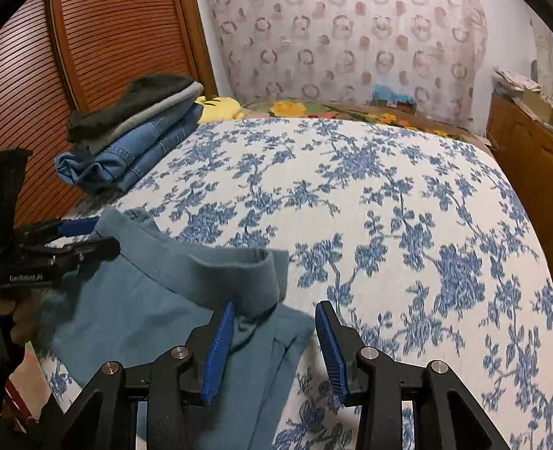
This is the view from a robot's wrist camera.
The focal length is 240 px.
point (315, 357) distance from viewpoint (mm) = 130
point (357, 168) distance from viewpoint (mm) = 266
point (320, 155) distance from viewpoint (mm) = 295
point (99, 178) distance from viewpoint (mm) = 285
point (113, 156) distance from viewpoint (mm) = 283
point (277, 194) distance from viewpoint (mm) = 247
